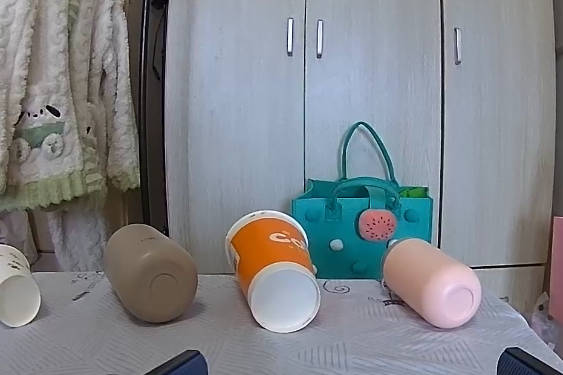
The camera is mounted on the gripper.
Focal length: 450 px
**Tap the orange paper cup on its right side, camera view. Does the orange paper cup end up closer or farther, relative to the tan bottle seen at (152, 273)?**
closer

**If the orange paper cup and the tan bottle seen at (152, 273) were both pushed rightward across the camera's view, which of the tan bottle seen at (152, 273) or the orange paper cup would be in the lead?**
the orange paper cup

